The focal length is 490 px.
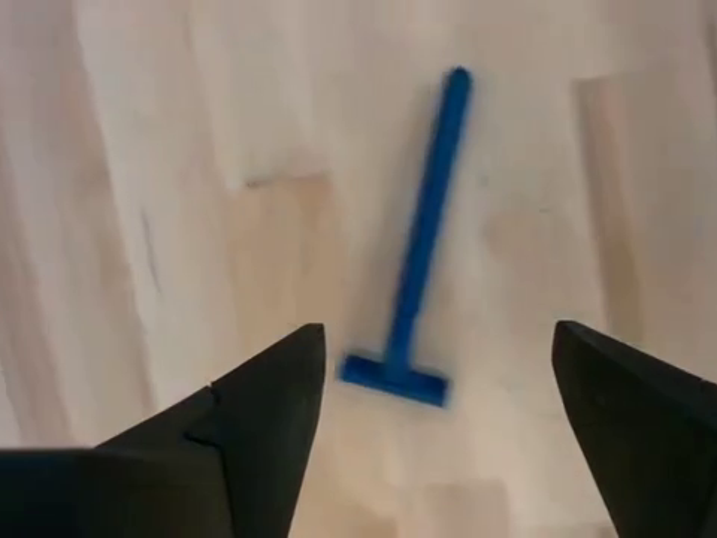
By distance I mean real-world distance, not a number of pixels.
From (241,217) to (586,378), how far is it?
0.141 m

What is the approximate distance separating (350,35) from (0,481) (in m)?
0.171

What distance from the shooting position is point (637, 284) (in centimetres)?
15.8

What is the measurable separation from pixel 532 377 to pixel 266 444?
0.123 m

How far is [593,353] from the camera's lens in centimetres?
8.4

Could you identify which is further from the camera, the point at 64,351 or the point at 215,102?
the point at 64,351

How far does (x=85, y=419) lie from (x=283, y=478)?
174mm

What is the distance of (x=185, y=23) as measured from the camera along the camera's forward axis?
0.190 meters

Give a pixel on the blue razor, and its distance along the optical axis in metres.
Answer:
(417, 250), 0.173 metres

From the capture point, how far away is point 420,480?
18.4 centimetres

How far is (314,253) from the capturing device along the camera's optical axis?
0.608 ft

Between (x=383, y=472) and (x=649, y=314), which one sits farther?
(x=383, y=472)

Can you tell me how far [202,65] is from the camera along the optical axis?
19.0 centimetres

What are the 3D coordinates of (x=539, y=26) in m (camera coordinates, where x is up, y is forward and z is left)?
(0.082, 0.158, -0.061)

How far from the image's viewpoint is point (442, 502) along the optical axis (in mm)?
183

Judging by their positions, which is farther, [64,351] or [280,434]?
[64,351]

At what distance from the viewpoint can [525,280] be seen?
16.7cm

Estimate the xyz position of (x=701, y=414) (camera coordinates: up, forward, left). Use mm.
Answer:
(-19, 60, -46)
